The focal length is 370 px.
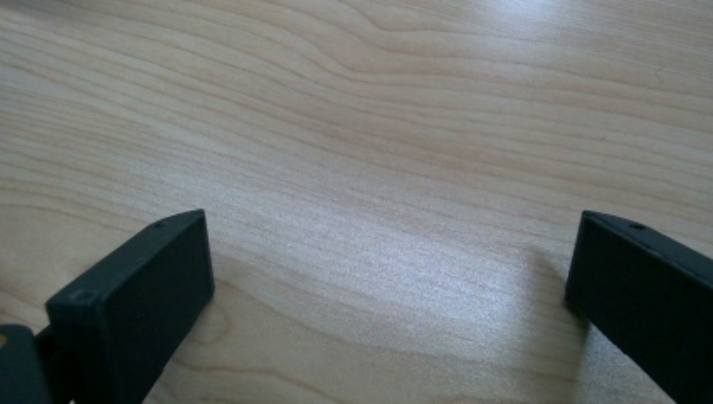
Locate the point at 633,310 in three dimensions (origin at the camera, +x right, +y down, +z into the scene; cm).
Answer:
(5.2, 2.0, 6.8)

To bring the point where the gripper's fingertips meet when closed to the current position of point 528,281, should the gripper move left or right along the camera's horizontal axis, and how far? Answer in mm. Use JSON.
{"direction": "right", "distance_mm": 37}

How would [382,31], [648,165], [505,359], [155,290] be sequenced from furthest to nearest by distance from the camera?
[382,31]
[648,165]
[505,359]
[155,290]

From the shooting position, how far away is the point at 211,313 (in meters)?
0.093

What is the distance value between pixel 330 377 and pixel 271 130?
0.250ft

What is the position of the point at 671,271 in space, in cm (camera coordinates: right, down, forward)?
(5.3, 1.2, 6.1)

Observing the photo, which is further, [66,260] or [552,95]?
[552,95]

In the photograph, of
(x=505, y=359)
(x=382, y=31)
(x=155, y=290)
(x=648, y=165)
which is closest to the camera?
(x=155, y=290)

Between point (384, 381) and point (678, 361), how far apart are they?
56mm

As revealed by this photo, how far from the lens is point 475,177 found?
4.38 inches

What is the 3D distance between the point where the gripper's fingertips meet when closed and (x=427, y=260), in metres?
0.019

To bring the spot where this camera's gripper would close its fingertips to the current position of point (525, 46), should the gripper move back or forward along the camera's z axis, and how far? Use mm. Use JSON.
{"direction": "forward", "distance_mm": 24}

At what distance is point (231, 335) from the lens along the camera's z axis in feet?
0.299

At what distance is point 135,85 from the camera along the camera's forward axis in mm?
129

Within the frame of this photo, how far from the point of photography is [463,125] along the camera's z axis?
0.120 meters

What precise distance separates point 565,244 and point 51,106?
0.171m

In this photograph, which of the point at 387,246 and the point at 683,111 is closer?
the point at 387,246

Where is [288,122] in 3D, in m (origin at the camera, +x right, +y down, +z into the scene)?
(-0.022, -0.026, 0.121)

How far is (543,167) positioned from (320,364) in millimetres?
87

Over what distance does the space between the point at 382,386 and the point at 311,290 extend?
29mm

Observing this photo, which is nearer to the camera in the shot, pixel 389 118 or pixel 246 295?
pixel 246 295

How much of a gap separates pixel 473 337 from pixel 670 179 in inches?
3.16

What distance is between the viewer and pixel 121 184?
0.111 metres

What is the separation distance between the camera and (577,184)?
0.110 metres

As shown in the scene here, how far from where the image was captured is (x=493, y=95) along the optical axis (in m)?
0.126

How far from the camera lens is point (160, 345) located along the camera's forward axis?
6.7cm

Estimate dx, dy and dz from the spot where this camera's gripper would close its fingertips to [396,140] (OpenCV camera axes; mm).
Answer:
(4, -26, 5)
